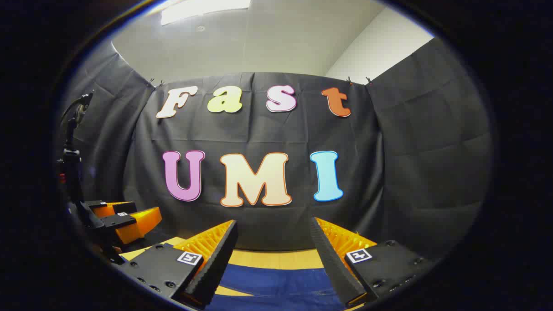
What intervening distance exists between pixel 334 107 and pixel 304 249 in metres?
1.003

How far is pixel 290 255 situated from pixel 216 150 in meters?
0.752

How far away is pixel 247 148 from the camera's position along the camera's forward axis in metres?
0.737

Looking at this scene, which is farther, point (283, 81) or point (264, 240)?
point (283, 81)

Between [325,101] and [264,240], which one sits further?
[325,101]

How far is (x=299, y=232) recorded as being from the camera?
2.111 feet

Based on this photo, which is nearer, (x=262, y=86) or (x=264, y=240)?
(x=264, y=240)

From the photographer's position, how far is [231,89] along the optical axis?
2.709ft

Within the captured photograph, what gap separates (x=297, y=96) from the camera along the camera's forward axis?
2.869 ft

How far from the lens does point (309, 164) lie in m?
0.747

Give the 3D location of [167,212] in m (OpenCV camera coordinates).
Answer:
(-0.587, 0.350, 0.564)

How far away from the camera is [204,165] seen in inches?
26.79

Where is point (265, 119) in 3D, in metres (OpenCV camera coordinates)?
(-0.064, -0.231, 0.803)

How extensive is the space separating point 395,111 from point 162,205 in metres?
1.608

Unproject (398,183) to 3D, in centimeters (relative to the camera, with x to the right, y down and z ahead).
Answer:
(79.1, 20.1, 68.0)

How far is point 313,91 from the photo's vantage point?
90.1cm

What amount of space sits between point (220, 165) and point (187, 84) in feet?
2.602

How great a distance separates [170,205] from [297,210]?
0.669 m

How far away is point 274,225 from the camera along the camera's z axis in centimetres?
64.5

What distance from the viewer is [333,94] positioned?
904mm

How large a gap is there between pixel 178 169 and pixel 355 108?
3.964 feet
